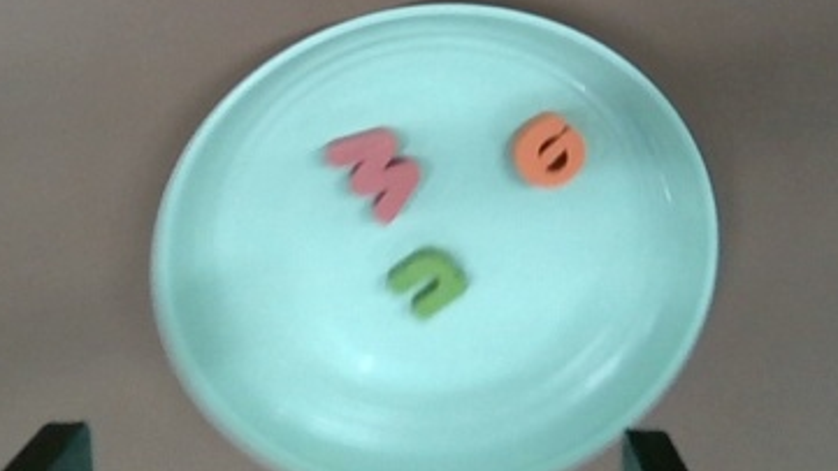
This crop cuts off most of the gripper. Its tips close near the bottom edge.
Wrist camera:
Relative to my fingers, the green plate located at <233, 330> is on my left.
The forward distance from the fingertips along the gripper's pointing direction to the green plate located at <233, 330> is 17.0 cm.
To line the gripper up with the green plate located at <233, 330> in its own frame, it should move 5.9 cm to the left and 3.8 cm down.
